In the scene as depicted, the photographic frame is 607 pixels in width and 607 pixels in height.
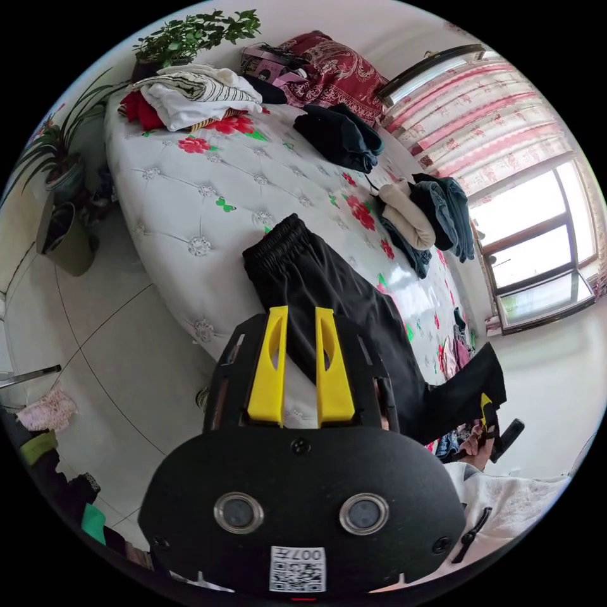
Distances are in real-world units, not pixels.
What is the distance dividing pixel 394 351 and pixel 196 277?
467mm

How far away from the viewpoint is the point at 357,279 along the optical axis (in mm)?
376

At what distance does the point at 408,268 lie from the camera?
26.98 inches

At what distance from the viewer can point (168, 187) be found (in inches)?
8.32

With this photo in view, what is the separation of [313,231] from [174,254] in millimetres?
292

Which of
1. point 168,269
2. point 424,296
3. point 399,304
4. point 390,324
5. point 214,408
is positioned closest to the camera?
point 214,408

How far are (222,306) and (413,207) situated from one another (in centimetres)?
70.4

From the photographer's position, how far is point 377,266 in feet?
1.69

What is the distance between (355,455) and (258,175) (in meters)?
0.48

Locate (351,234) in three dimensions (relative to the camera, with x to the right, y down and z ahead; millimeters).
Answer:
(135, -215, 482)

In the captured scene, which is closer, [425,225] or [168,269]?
[168,269]

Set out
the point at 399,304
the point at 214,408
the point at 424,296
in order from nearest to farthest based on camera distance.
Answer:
the point at 214,408 < the point at 399,304 < the point at 424,296

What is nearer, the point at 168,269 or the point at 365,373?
the point at 365,373

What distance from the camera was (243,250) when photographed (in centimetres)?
27.6

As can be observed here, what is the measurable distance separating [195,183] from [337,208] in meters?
0.39

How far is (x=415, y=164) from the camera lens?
48.22 inches

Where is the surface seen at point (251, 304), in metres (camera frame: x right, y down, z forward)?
(-0.081, -0.006, 0.260)

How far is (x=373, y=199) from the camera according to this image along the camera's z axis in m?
0.69

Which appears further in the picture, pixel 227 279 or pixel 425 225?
pixel 425 225

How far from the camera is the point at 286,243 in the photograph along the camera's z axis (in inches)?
9.86

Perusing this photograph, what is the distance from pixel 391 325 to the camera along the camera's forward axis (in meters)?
0.43

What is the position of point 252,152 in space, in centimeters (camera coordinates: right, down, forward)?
(-13.9, -41.1, 34.9)

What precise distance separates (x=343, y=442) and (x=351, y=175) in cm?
88.8
